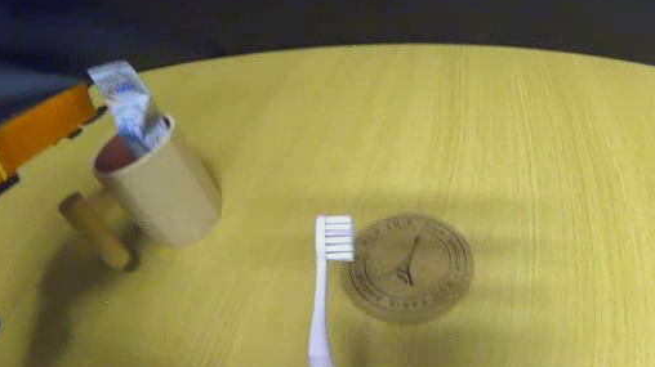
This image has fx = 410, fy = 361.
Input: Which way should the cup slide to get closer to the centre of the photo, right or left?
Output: right
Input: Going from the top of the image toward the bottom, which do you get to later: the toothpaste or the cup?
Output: the cup
